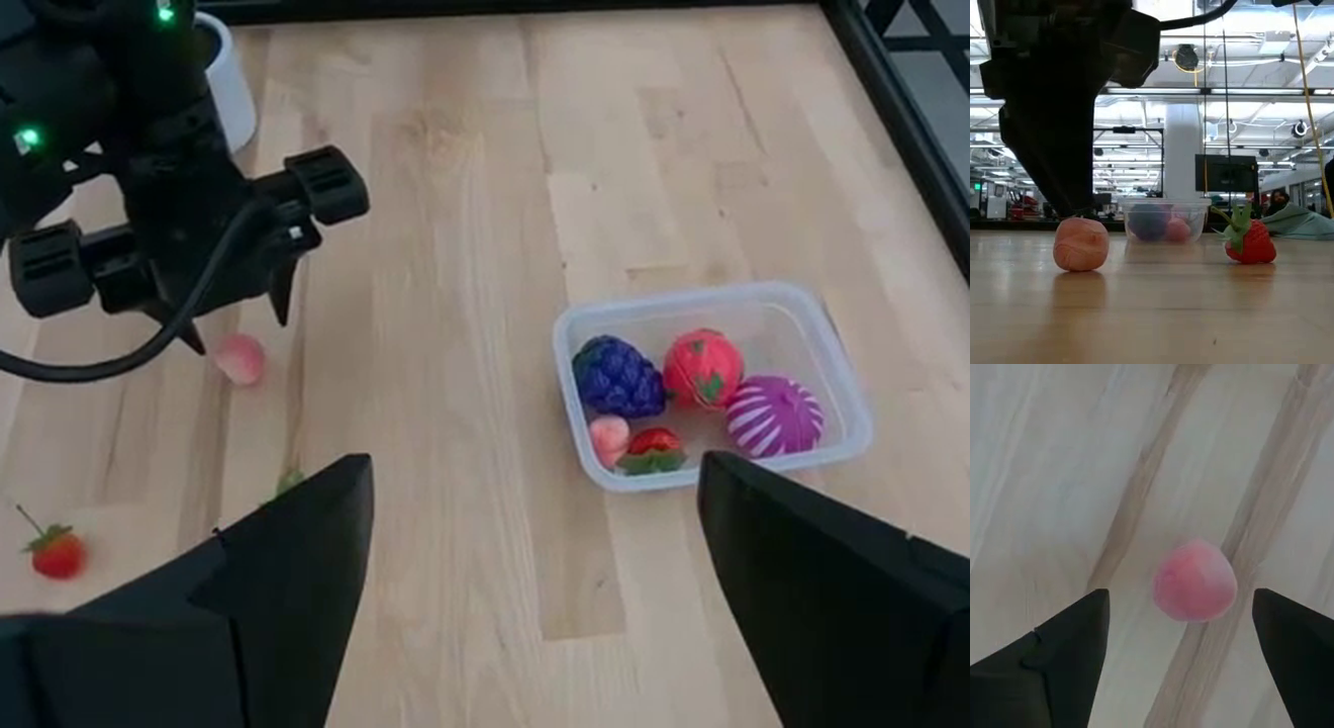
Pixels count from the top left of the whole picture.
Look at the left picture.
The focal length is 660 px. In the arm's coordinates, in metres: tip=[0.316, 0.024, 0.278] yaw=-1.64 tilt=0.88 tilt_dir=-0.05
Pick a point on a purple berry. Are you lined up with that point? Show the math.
Purple berry: at (619, 374)
Where the gripper would land, going straight down: (499, 662)
Error right in the image: about 0.075 m
Error up in the image: about 0.156 m
Image right, in the arm's axes = (cos(yaw), sin(yaw)) = (cos(-1.64), sin(-1.64)) = (-0.069, -0.998)
Image up, in the arm's axes = (-sin(yaw), cos(yaw)) = (0.998, -0.069)
Move = error right * image right + error up * image up = 0.075 * (-0.069, -0.998) + 0.156 * (0.998, -0.069) = (0.151, -0.086) m
New position = tip + move = (0.316, 0.024) + (0.151, -0.086) = (0.467, -0.062) m
Distance to move = sqrt(0.151^2 + (-0.086)^2) = 0.174 m
Lined up (within 0.02 m)? 0.174 >= 0.02, so no
